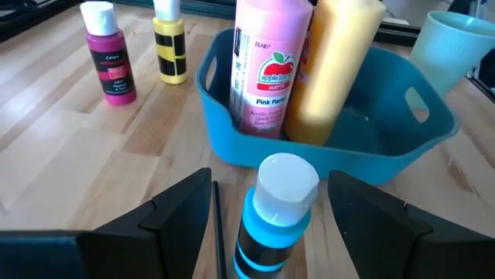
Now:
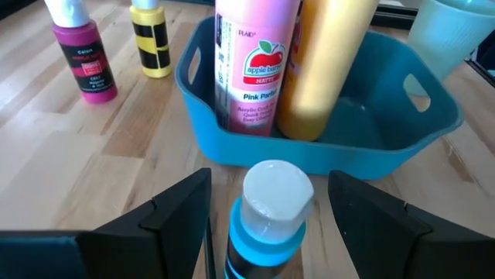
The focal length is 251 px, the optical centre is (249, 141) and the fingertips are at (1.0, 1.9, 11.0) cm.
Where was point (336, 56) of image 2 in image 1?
[342, 67]
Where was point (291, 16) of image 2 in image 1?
[302, 31]
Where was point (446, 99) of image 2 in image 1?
[444, 110]
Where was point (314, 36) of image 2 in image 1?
[322, 49]
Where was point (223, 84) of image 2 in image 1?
[239, 90]
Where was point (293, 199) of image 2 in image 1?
[301, 185]
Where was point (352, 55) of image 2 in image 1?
[356, 67]
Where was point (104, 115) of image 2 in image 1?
[124, 116]
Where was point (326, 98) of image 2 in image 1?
[332, 106]
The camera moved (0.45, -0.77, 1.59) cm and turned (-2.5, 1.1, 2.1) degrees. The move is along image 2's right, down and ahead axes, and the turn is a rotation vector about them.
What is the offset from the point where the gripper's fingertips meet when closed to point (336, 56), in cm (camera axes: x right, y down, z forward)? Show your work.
Match in image 1: (342, 67)
Lens distortion: small
Without the rotation = (342, 67) rotated by (2.5, -1.1, -2.1) degrees = (335, 52)
Parallax in y = 52 - 56 = -4 px, too small to triangulate
Depth: about 18.1 cm
Right of the camera = (x - centre x) * depth / focal length = (336 - 249) * 18.1 / 251 = 6.3 cm
Down from the camera = (y - centre y) * depth / focal length = (56 - 141) * 18.1 / 251 = -6.1 cm
Offset = (right, down, depth) - fingertips = (6.3, -6.1, 18.1) - (1.0, 1.9, 11.0) = (5.3, -8.0, 7.1) cm
Between the fingers? no
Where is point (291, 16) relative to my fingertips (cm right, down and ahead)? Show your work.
Match in image 1: (302, 31)
Lens distortion: small
Without the rotation = (302, 31) rotated by (2.5, -1.1, -2.1) degrees = (294, 16)
Parallax in x = 294 - 291 = 3 px, too small to triangulate
Depth: about 14.2 cm
Right of the camera = (x - centre x) * depth / focal length = (291 - 249) * 14.2 / 251 = 2.4 cm
Down from the camera = (y - centre y) * depth / focal length = (16 - 141) * 14.2 / 251 = -7.1 cm
Offset = (right, down, depth) - fingertips = (2.4, -7.1, 14.2) - (1.0, 1.9, 11.0) = (1.4, -9.0, 3.2) cm
Between the fingers? no
